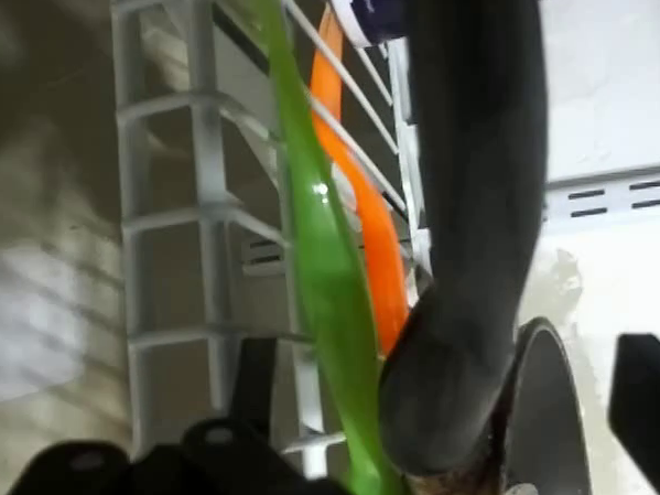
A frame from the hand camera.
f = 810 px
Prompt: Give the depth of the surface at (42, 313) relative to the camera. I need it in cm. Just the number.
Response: 58.7

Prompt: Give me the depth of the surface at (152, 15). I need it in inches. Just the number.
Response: 7.6

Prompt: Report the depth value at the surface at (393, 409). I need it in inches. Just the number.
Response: 7.9

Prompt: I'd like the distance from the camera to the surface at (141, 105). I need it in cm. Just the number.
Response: 17.9

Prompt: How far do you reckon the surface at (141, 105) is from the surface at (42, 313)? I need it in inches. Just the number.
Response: 17.7

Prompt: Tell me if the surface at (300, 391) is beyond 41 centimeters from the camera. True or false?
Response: False.

